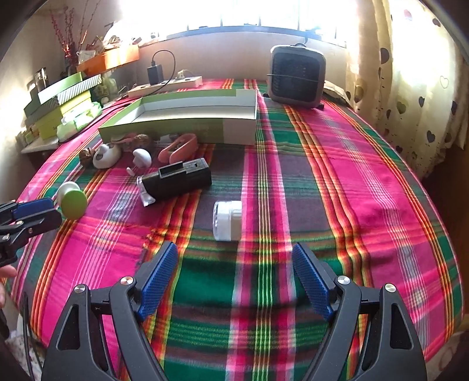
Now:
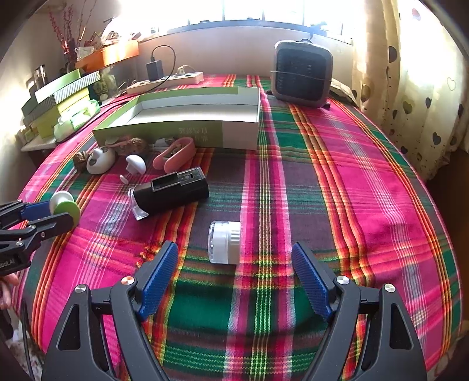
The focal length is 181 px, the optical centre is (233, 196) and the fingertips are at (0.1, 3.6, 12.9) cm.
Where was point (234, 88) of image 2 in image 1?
[233, 91]
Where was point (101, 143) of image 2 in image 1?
[107, 140]
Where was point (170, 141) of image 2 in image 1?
[174, 137]
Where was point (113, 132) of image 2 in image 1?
[118, 129]
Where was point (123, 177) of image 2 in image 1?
[130, 169]
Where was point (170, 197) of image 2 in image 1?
[176, 184]
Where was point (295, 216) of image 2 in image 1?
[291, 200]
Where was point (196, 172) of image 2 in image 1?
[200, 162]
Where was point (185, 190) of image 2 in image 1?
[190, 177]
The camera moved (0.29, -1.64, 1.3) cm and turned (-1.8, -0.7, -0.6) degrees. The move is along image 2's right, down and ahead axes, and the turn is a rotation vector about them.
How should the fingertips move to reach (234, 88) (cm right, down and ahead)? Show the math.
Match in image 1: (233, 91)
Lens distortion: too large to triangulate
Depth: about 26.9 cm
Right of the camera: about 0.3 cm
Down from the camera: about -18.4 cm
From the fingertips = (right, down, depth) - fingertips = (0.3, -18.4, 26.9) - (0.1, 3.6, 12.9) = (0.2, -22.0, 14.0) cm
Is that point where the fingertips would close? no
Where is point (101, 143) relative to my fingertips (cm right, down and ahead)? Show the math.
Match in image 1: (107, 140)
Lens distortion: large, but it mostly cancels out here
Corrected for the turn = (107, 140) rotated by (1.8, 0.7, 0.6) degrees = (110, 133)
Shift in y = 133 - 143 = -10 px
Pixels from centre = 133 - 196 = -63 px
Depth = (focal length * move down - pixels from centre * move ahead) / shift = (181 * (-1.64) - (-63) * 1.3) / (-10) = (-296.84 - (-81.9)) / (-10) = -214.94 / (-10) = 21.5 cm
Right of the camera: about -20.2 cm
Down from the camera: about -8.2 cm
From the fingertips = (right, down, depth) - fingertips = (-20.2, -8.2, 21.5) - (0.1, 3.6, 12.9) = (-20.3, -11.8, 8.6) cm
Is that point where the fingertips would close? no
